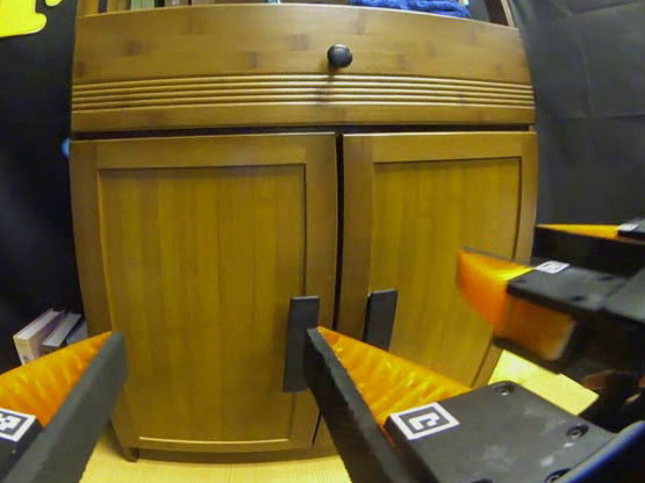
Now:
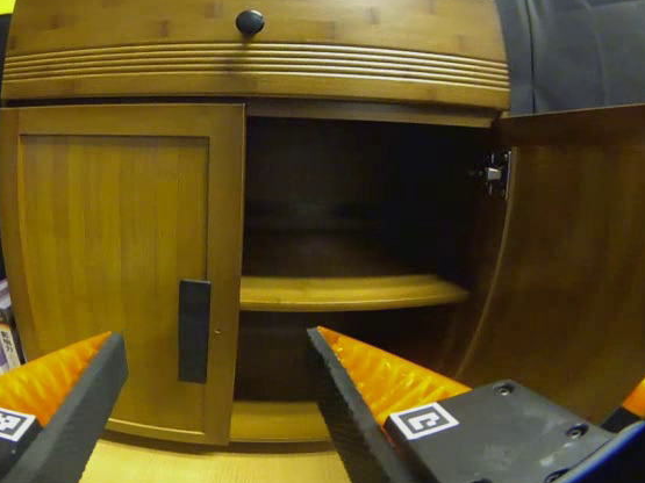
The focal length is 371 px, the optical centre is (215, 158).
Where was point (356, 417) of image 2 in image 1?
on the gripper
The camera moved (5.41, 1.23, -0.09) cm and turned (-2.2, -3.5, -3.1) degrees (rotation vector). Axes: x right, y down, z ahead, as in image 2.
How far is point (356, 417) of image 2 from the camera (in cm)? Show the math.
In image 1: it moves with the camera, so can't triangulate
Depth ≈ 5.9 cm
